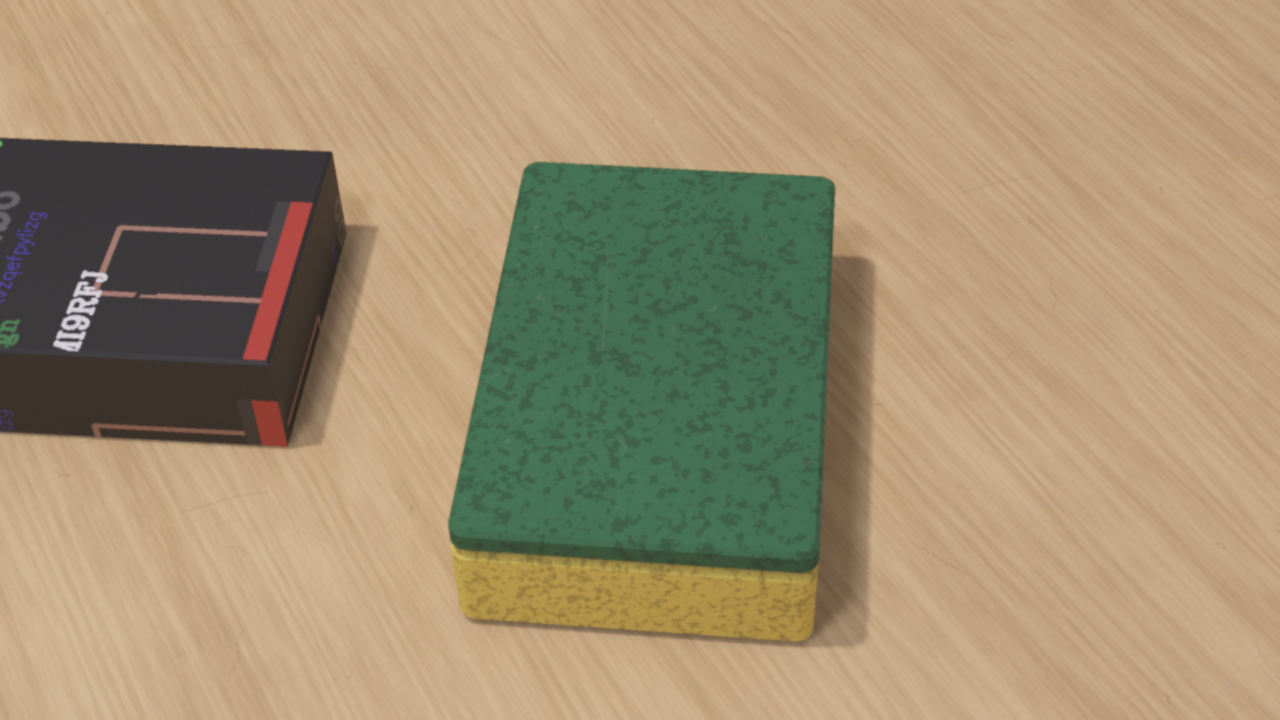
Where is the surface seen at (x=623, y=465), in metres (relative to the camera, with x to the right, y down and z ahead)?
(-0.003, 0.020, 0.370)

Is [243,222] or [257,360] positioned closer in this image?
[257,360]

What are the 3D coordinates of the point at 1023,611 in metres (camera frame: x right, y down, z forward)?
(0.076, 0.050, 0.380)

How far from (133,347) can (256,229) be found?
0.135 feet

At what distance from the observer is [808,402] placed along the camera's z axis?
38.1 cm

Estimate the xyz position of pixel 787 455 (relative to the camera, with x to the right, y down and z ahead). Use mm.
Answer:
(29, 18, 371)

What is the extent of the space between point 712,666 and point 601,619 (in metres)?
0.023

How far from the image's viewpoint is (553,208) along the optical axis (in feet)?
1.383

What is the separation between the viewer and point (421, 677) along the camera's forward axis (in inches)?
14.64

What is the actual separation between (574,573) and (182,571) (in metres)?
0.085

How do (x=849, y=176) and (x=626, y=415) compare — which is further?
(x=849, y=176)

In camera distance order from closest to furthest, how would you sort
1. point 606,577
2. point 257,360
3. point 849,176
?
point 606,577
point 257,360
point 849,176

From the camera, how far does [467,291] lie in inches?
17.53

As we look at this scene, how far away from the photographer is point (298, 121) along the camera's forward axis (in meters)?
0.489

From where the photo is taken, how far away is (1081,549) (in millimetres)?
391

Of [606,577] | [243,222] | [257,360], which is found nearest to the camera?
[606,577]

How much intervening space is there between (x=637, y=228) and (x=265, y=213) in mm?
83

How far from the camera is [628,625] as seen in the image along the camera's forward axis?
37.5 centimetres

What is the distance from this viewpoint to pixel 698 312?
0.398 meters

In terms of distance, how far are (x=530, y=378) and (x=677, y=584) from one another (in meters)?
0.054

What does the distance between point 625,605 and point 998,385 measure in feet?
0.345

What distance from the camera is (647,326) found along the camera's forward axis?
0.396 meters

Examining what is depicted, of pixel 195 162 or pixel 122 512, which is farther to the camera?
pixel 195 162
